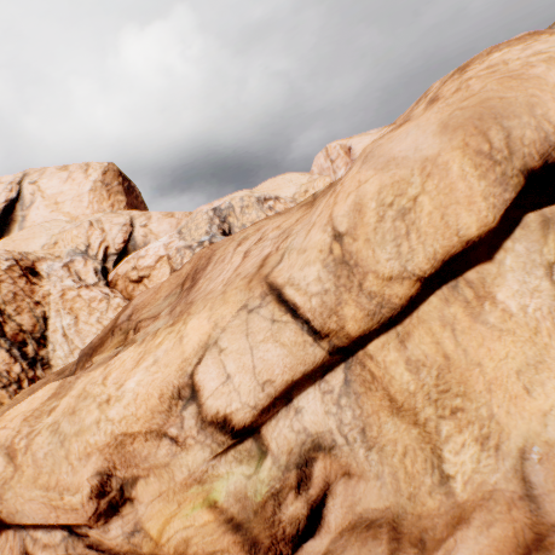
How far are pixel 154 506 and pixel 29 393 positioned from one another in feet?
25.6

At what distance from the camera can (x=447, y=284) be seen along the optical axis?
703cm

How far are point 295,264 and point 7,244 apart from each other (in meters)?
45.5

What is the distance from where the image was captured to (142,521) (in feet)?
20.6

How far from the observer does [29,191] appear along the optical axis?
66987 mm

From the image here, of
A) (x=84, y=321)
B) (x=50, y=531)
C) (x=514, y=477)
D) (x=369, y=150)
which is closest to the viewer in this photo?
(x=514, y=477)

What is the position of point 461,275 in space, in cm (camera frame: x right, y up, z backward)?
(313, 0, -710)

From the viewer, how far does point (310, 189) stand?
2224 inches

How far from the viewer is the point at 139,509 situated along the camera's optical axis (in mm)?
6317

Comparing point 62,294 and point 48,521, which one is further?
point 62,294

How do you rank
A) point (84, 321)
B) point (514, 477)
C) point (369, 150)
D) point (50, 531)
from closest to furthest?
point (514, 477)
point (50, 531)
point (369, 150)
point (84, 321)

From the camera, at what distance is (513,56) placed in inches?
314

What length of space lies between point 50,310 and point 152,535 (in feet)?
106

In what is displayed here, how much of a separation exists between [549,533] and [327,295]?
4.39m

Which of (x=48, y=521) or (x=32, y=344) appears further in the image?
(x=32, y=344)

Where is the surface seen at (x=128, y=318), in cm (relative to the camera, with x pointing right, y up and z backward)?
(-414, -115, -1026)

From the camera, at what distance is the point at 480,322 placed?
20.7 ft

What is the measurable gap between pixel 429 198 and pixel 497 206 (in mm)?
1001

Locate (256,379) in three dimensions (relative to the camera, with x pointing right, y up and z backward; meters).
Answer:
(-0.38, -1.78, -6.58)

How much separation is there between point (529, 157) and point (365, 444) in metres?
5.31

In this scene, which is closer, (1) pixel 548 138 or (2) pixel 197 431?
(2) pixel 197 431

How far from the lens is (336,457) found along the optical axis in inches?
261

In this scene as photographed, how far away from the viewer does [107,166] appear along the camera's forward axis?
68.8 metres
